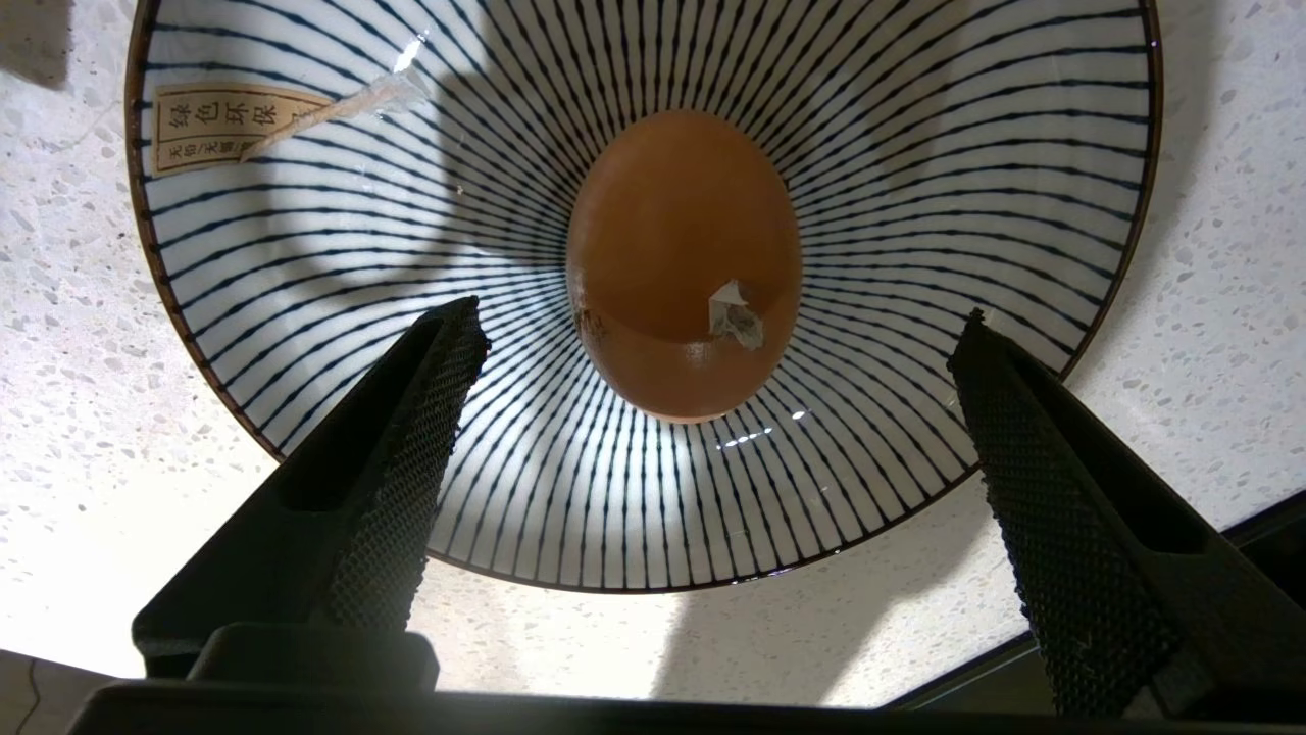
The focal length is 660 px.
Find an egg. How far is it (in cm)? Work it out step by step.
Location: (684, 264)
Opposite edges: (684, 110), (684, 422)
Span in the image = 422 - 110 = 312 px
Physical span ≈ 5.5 cm
Depth = focal length × physical span / span in the image = 660 × 5.5 / 312 = 11.6 cm
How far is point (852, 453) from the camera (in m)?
0.18
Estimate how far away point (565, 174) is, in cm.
13.4
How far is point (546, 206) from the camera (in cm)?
13.8
